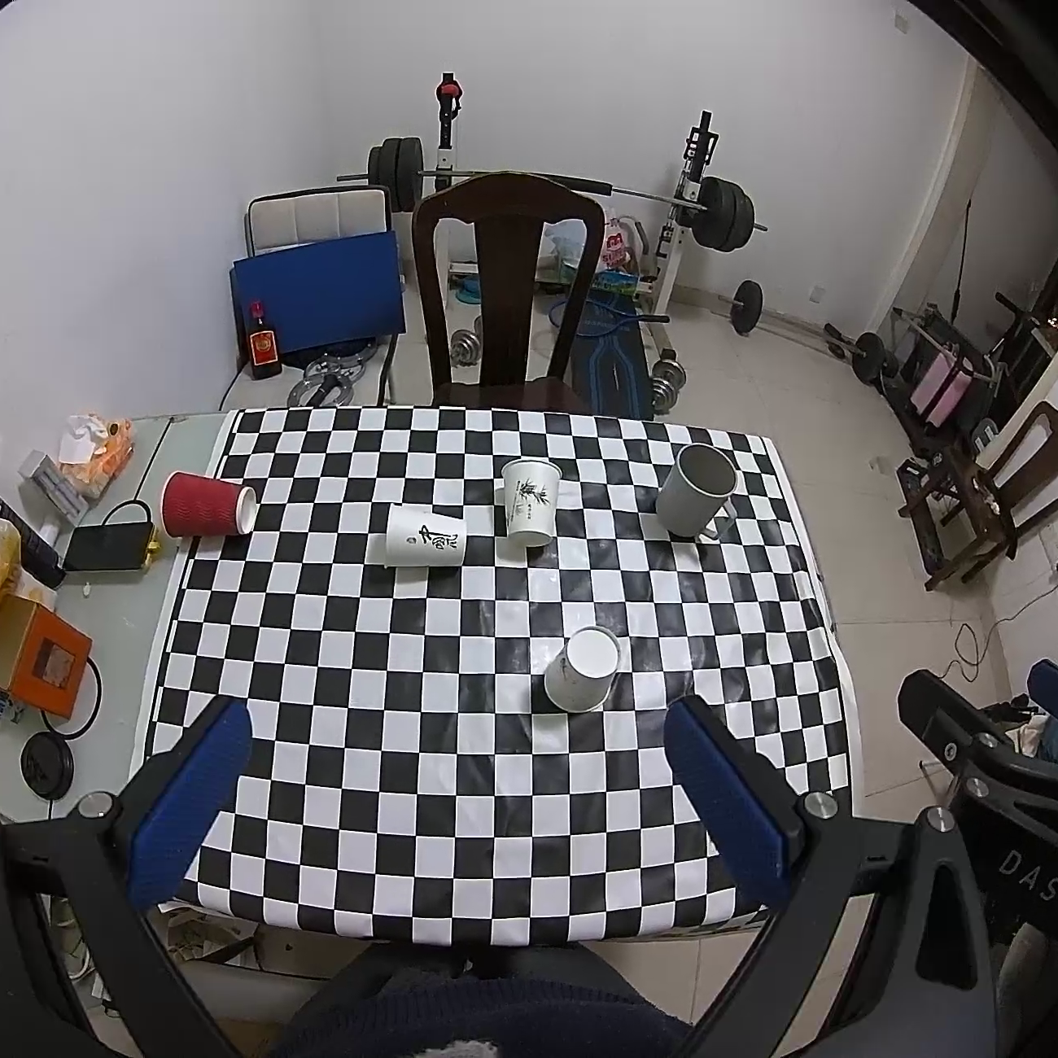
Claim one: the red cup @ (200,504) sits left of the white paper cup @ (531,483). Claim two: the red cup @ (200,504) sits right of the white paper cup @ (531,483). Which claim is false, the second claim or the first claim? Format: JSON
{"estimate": "the second claim"}

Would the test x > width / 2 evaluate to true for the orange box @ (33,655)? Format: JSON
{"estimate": "no"}

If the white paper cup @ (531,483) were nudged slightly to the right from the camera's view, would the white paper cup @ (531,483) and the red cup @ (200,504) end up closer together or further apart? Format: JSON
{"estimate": "further apart"}

